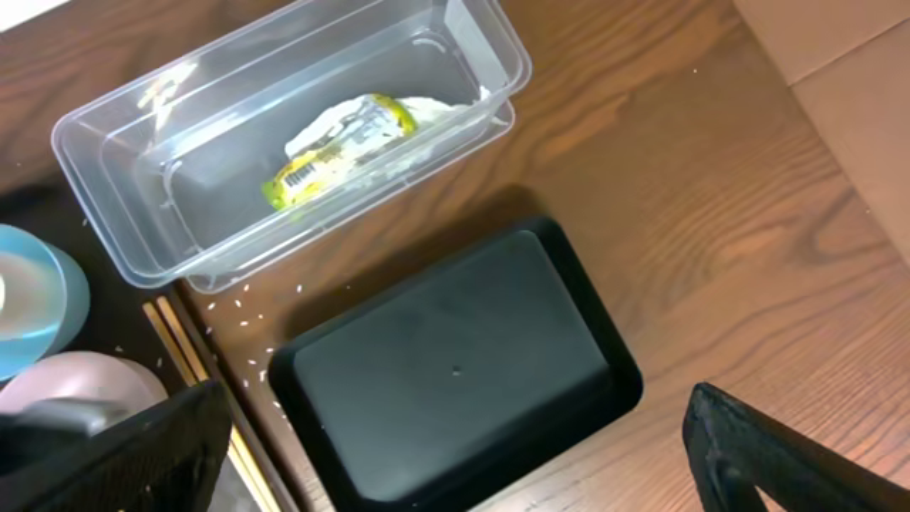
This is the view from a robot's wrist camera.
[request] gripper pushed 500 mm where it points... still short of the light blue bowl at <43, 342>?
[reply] Nope.
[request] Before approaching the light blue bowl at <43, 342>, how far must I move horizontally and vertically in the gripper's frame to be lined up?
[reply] Left by 313 mm, down by 136 mm.
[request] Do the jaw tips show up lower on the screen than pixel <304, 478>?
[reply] Nope.
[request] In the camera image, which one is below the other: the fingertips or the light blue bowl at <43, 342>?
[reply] The fingertips.
